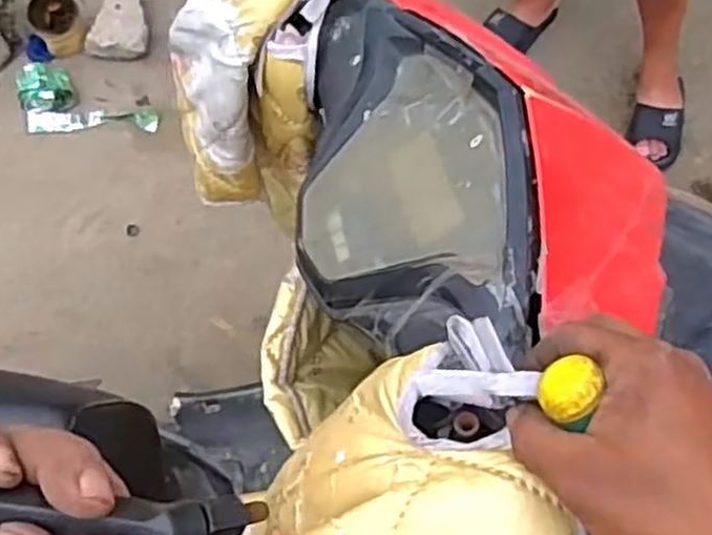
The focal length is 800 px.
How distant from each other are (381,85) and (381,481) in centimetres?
25.9

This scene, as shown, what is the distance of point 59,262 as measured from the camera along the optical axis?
1.46m

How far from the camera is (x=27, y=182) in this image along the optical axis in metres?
1.52

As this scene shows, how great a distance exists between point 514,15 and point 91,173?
829 mm

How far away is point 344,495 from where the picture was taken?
40.3 cm

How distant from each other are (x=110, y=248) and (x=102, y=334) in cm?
16.0

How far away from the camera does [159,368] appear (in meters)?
1.32

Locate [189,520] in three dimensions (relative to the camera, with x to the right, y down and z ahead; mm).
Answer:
(-55, 83, 267)

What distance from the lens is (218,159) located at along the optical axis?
26.01 inches

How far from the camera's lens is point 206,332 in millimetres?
1408

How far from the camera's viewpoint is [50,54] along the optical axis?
155.0cm

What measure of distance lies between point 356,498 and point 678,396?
162 millimetres

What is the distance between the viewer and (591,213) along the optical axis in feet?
1.52

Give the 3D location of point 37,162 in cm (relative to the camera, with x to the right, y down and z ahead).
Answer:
(-60.7, -20.1, 152.7)

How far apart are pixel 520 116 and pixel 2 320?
1.22 metres

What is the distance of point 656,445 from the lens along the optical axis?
0.31 metres

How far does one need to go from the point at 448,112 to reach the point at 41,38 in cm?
129.3

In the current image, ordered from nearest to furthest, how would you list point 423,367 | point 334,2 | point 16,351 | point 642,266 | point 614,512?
point 614,512
point 423,367
point 642,266
point 334,2
point 16,351

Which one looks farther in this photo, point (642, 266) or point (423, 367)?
point (642, 266)

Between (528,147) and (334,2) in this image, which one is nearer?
(528,147)

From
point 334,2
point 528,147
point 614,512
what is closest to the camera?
point 614,512

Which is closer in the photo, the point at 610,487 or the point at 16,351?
the point at 610,487

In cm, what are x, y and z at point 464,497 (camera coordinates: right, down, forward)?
(4.9, 10.3, 36.4)
